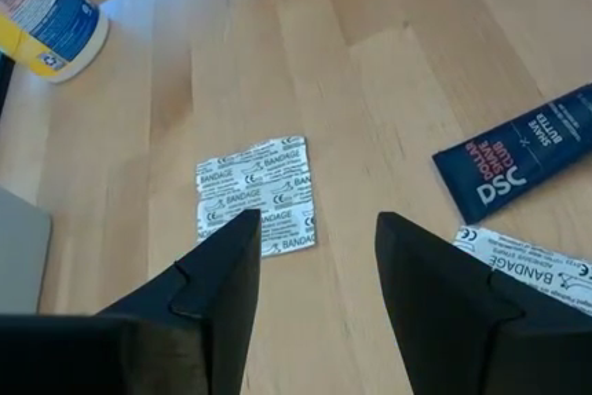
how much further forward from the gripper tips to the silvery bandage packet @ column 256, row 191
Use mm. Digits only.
186
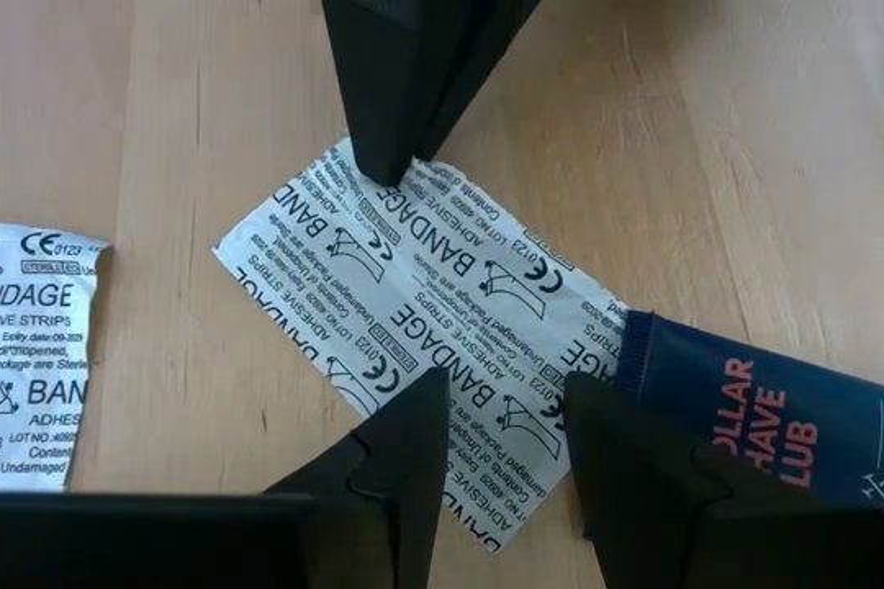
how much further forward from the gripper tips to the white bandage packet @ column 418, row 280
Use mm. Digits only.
13
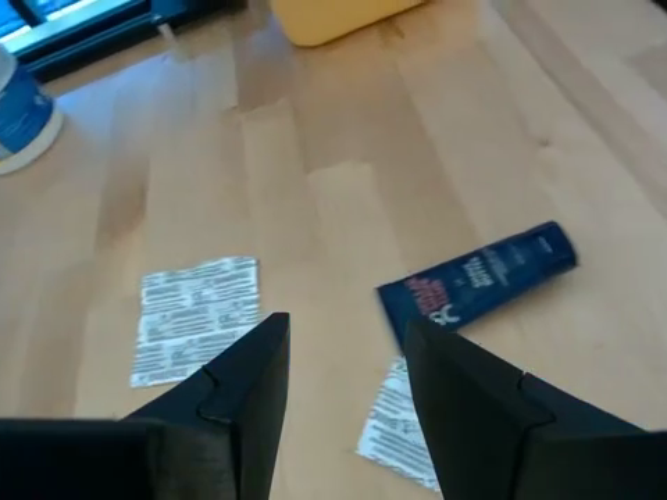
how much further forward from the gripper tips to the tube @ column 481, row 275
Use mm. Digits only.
123
